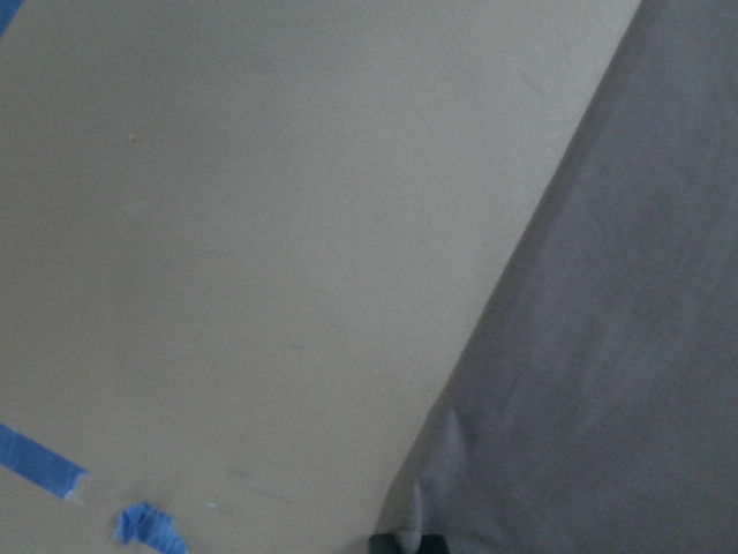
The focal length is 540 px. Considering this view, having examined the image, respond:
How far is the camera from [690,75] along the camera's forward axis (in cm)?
17.0

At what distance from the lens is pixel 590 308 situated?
6.44 inches

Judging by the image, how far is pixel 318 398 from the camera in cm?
15.9

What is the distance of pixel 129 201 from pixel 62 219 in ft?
0.07

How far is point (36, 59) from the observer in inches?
6.44

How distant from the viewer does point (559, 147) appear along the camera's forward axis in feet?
0.55

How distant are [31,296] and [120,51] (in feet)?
0.26

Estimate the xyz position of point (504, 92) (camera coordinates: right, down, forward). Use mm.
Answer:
(42, -58, 167)

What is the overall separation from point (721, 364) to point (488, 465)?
0.257ft

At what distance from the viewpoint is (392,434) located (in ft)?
0.52

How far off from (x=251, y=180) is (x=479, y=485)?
0.372 feet

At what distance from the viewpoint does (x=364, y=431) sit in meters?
0.16

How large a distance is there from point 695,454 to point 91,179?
20.0cm

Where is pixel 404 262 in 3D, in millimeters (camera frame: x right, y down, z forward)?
(10, -5, 162)

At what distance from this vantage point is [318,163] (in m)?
0.16

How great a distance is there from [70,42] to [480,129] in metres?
0.13

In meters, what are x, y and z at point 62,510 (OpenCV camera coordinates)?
(-0.088, 0.066, 0.154)

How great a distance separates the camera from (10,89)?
163 mm
